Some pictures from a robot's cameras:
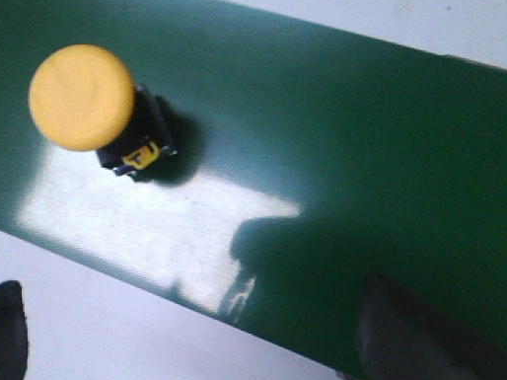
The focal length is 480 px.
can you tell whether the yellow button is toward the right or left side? Left.
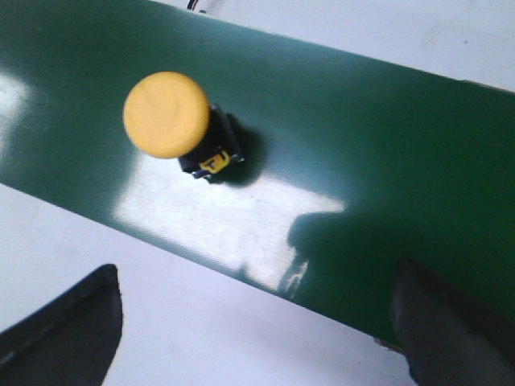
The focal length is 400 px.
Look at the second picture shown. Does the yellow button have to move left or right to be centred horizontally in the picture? Right.
